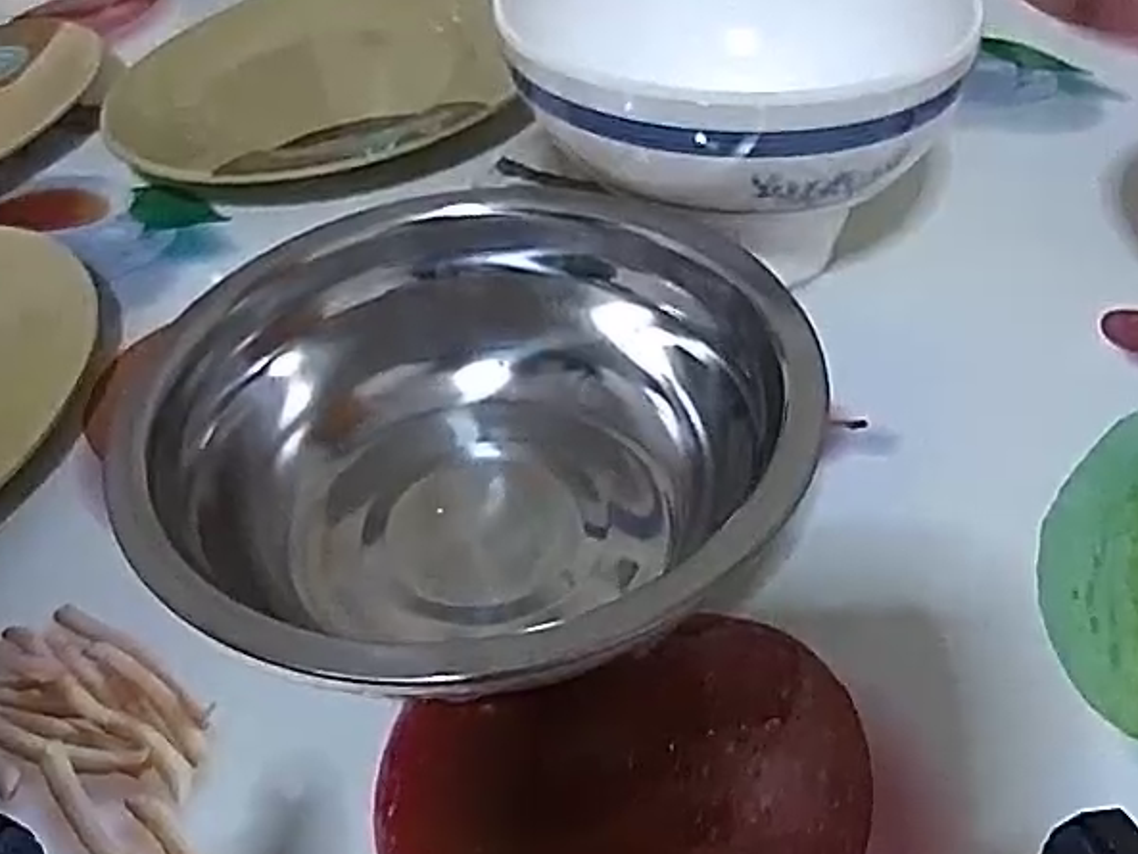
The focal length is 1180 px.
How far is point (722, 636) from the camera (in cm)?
21.3
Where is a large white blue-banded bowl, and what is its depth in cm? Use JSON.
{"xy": [711, 58], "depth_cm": 28.3}
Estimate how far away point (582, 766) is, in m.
0.196
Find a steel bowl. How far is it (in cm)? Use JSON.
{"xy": [465, 438], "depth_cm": 25.3}
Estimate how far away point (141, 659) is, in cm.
22.1
